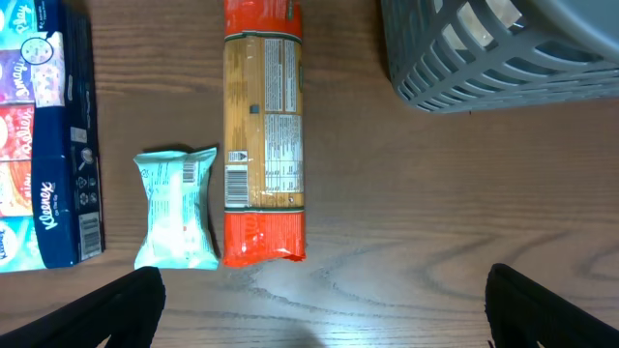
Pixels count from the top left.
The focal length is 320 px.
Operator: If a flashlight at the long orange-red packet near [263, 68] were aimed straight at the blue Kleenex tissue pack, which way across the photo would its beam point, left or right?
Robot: left
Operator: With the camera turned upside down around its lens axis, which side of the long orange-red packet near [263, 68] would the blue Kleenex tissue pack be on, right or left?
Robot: right
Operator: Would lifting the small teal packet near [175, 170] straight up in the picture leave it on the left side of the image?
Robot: yes
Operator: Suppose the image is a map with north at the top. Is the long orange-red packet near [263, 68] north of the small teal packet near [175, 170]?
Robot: yes
